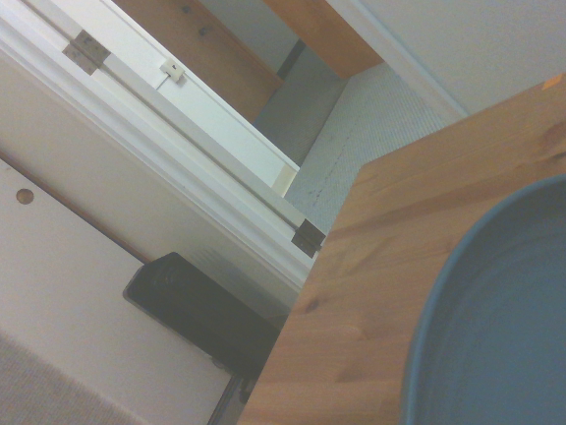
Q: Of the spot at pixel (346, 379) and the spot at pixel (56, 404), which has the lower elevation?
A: spot at pixel (346, 379)
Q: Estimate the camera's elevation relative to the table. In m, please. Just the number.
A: 0.324
